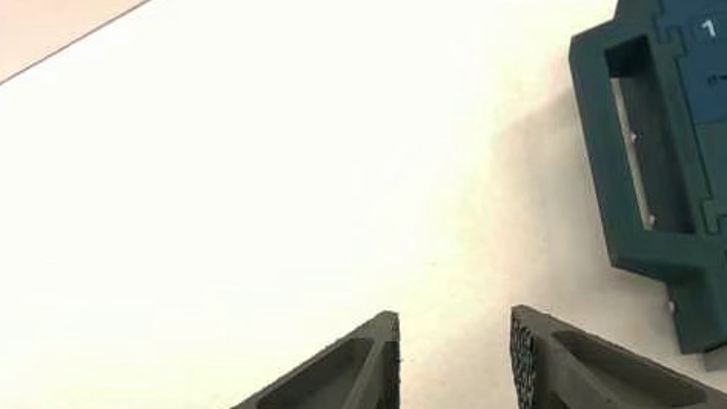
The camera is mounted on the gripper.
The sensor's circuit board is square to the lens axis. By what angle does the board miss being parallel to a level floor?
approx. 22 degrees
